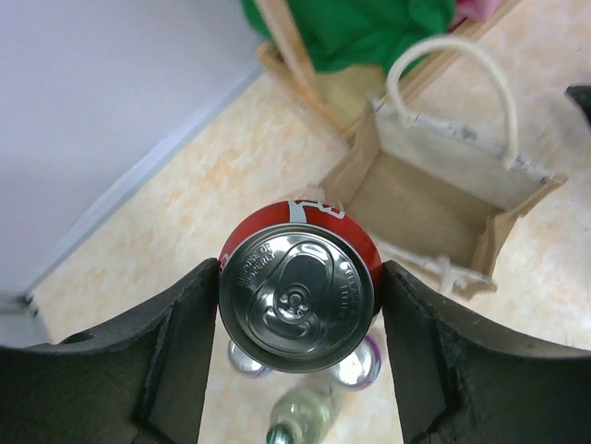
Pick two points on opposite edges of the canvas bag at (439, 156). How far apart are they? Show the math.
True span ≈ 20.1 cm
Opposite edges: (366, 109), (527, 212)
Span in pixels = √((527 - 366)² + (212 - 109)²) = 191 px
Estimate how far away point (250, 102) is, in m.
0.635
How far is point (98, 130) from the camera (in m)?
0.569
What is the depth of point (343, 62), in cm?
57.7
